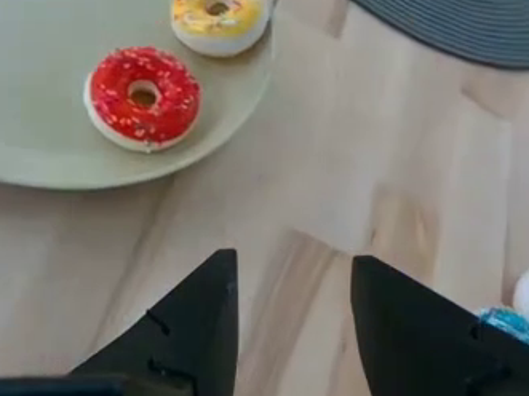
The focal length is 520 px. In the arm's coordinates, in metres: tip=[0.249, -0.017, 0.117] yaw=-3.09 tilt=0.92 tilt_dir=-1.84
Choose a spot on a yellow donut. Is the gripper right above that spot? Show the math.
Yellow donut: pixel (218, 10)
Going straight down, the gripper lands at: (170, 367)
Error right in the picture ≈ 0.004 m
Error up in the picture ≈ 0.169 m
Picture right, in the arm's axes = (cos(yaw), sin(yaw)) = (cos(-3.09), sin(-3.09)) = (-0.999, -0.052)
Picture up, in the arm's axes = (-sin(yaw), cos(yaw)) = (0.052, -0.999)
Move = error right × picture right + error up × picture up = 0.004 × (-0.999, -0.052) + 0.169 × (0.052, -0.999) = (0.005, -0.169) m
New position = tip + move = (0.249, -0.017) + (0.005, -0.169) = (0.254, -0.186) m
Distance to move = √(0.005² + (-0.169)²) = 0.169 m
Lined up (within 0.02 m)? 0.169 ≥ 0.02, so no
